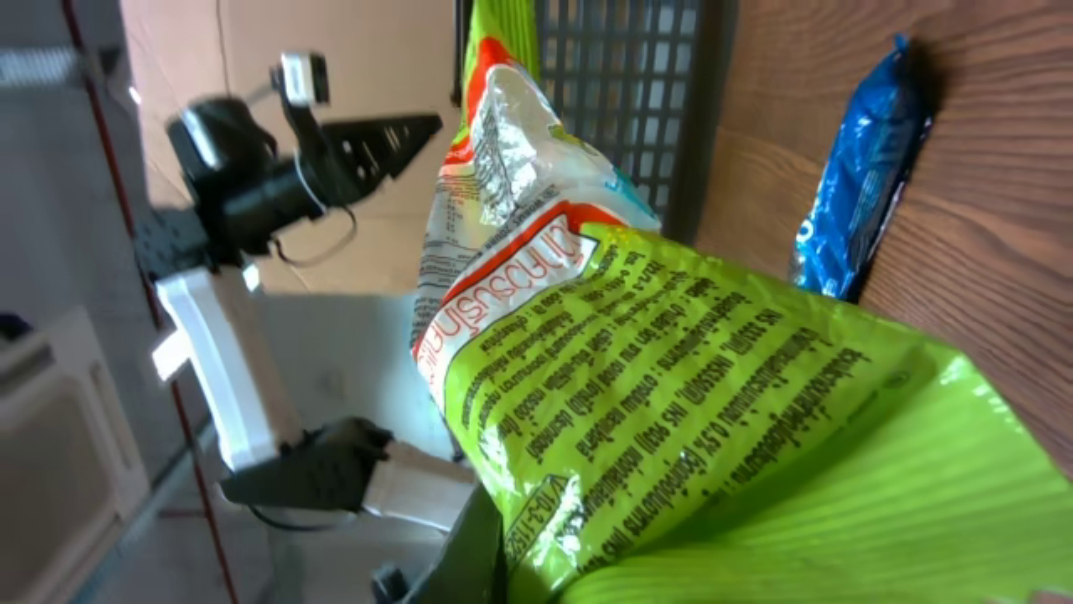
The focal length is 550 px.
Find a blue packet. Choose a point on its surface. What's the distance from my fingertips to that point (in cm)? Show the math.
Where the fingertips would meet: at (530, 499), depth ~ 9.5 cm
Blue packet: at (884, 126), depth ~ 28.9 cm
Forward = object depth - fingertip depth = 28.9 - 9.5 = 19.4 cm
Right of the fingertips ~ 19.0 cm
Down from the fingertips ~ -12.8 cm
Straight-line distance = sqrt(forward**2 + right**2 + down**2) = sqrt(19.4**2 + 19.0**2 + (-12.8)**2) = 30.0 cm
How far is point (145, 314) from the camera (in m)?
2.564
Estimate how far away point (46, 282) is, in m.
2.175
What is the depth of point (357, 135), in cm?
44.5
